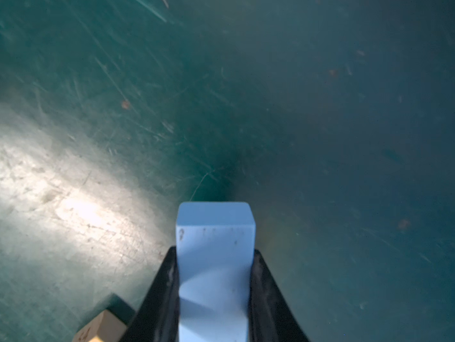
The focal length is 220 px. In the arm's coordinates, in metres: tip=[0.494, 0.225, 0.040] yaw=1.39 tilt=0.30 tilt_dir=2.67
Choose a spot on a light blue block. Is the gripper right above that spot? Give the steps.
Light blue block: at (215, 223)
Spot straight below the gripper: (214, 272)
Offset right in the image ~ -0.001 m
Offset up in the image ~ 0.026 m
Image right, in the arm's axes = (cos(yaw), sin(yaw)) = (cos(1.39), sin(1.39)) = (0.180, 0.984)
Image up, in the arm's axes = (-sin(yaw), cos(yaw)) = (-0.984, 0.180)
Move = offset right * image right + offset up * image up = -0.001 * (0.180, 0.984) + 0.026 * (-0.984, 0.180) = (-0.026, 0.004) m
Goal = tip + move = (0.494, 0.225) + (-0.026, 0.004) = (0.468, 0.229) m
Length of the move = sqrt((-0.026)**2 + 0.004**2) = 0.026 m
Lined up (within 0.02 m)? 0.026 >= 0.02, so no
